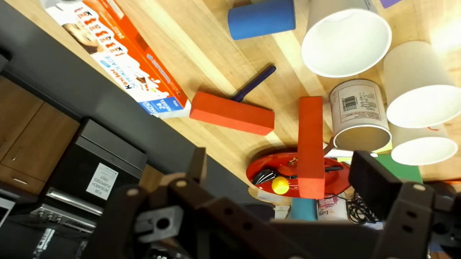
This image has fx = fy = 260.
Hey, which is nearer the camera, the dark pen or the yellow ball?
Pretty sure it's the dark pen.
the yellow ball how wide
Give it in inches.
Something like 2 inches.
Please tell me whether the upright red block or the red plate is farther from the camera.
the red plate
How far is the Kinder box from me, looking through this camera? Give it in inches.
Depth: 16 inches.
